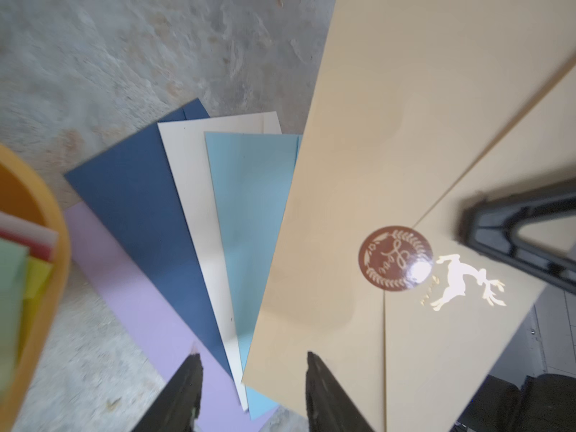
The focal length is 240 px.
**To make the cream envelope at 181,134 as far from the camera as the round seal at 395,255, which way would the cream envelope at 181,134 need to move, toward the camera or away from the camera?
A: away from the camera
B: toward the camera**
B

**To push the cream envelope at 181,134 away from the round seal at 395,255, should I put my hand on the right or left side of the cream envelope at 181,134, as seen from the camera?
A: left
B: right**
B

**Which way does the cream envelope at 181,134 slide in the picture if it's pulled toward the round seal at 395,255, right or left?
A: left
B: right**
B

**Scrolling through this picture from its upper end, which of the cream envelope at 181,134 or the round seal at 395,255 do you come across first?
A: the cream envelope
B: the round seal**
A

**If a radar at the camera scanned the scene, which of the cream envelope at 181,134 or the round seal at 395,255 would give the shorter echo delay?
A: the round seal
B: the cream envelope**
A

